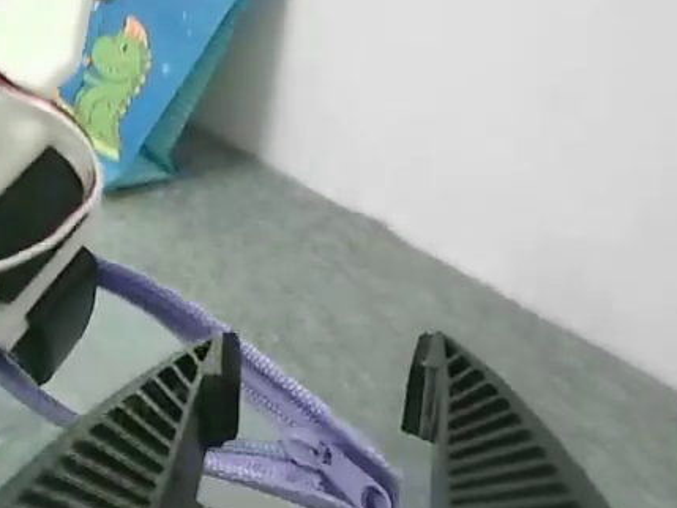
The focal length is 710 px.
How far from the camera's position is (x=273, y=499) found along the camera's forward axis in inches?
14.25

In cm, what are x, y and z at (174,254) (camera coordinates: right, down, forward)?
(-11.8, 0.1, 50.6)

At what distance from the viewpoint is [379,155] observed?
576 millimetres

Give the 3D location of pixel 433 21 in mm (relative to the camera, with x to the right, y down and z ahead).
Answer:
(68, -167, 508)

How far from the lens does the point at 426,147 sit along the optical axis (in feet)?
1.797

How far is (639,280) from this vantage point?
1.594ft

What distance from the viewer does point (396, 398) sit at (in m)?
0.435

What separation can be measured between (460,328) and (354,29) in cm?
24.3

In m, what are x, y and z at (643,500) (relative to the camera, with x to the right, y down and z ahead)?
(0.166, 0.134, 0.409)

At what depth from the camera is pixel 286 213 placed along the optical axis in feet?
1.898

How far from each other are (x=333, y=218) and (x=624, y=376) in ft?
0.791

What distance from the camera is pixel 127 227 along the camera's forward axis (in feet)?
1.707

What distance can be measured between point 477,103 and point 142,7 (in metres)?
0.284

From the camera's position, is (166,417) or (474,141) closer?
(166,417)

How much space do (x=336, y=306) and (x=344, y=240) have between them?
0.082 metres

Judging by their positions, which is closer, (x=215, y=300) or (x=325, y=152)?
(x=215, y=300)

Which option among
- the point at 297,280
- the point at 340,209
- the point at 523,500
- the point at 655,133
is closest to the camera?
the point at 523,500

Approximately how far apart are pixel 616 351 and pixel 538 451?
1.478 feet

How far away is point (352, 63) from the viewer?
56.2 centimetres

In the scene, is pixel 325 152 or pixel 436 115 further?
pixel 325 152

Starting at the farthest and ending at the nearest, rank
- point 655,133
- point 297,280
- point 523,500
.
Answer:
point 297,280
point 655,133
point 523,500

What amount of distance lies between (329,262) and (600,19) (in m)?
0.244

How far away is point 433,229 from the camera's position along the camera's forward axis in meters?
0.570
